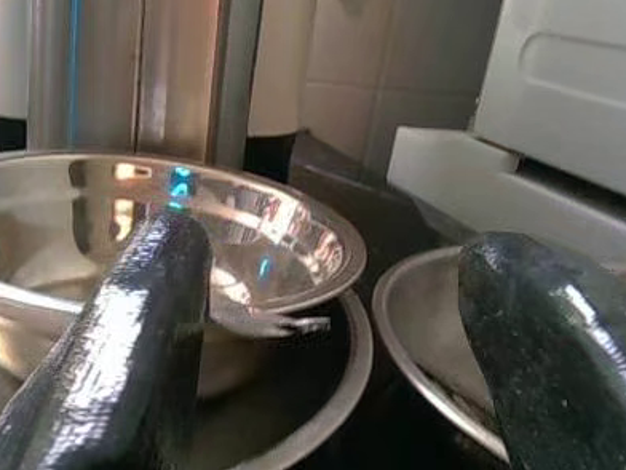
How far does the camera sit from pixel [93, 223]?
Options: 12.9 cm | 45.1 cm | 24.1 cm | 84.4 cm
24.1 cm
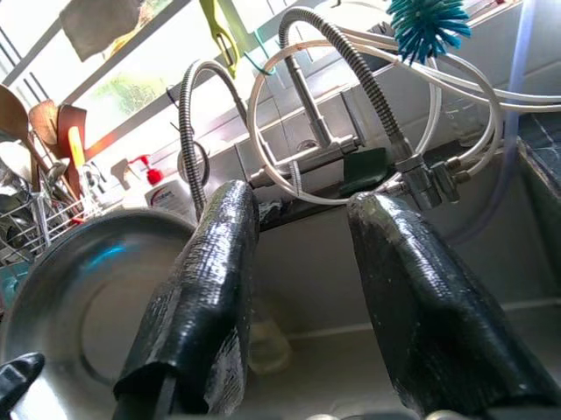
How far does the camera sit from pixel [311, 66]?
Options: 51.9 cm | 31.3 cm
51.9 cm
